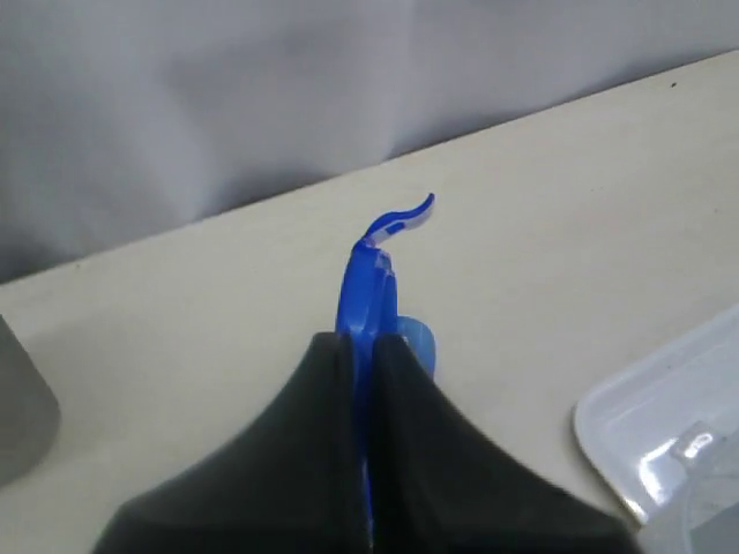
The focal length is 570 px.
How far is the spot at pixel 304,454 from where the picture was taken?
7.2 cm
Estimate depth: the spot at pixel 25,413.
30.0 cm
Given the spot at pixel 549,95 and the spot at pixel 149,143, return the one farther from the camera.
the spot at pixel 549,95
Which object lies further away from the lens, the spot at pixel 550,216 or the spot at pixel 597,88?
the spot at pixel 597,88
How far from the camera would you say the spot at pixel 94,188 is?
39.6 cm
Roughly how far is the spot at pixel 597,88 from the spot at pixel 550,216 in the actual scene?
19.4 cm
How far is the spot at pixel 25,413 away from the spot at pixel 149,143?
18.5 cm
